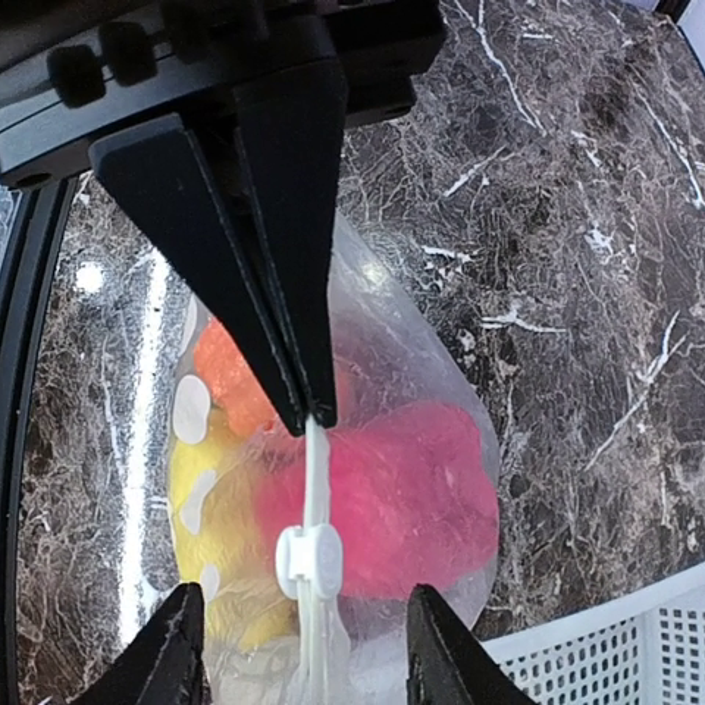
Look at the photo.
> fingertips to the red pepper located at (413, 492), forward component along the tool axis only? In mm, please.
59 mm
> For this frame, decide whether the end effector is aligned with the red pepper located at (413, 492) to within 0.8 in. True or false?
false
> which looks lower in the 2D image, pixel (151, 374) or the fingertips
the fingertips
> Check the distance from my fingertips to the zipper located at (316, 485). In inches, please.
1.1 in
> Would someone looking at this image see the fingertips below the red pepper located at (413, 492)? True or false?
true
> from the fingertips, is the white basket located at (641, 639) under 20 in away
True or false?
true
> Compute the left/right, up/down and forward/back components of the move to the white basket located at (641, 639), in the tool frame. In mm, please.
255 mm right, 229 mm down, 98 mm forward
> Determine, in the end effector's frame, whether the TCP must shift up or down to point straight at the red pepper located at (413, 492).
down
